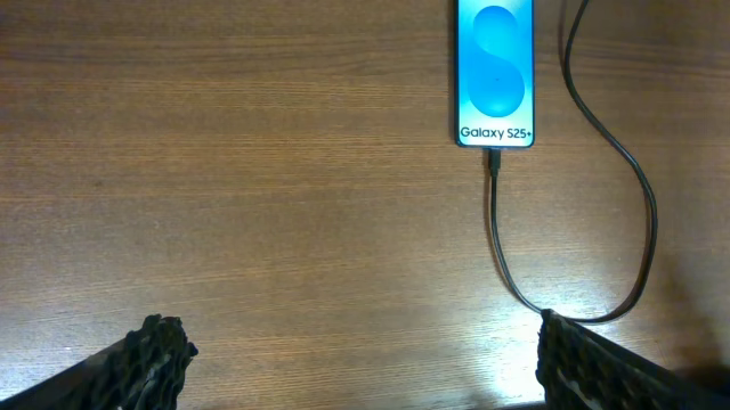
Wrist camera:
Relative to the gripper, the phone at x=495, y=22 is on the right.
To be aimed dead at the phone, I should move in my camera view up.
The distance between the camera and the phone comes out to 33.3 centimeters.
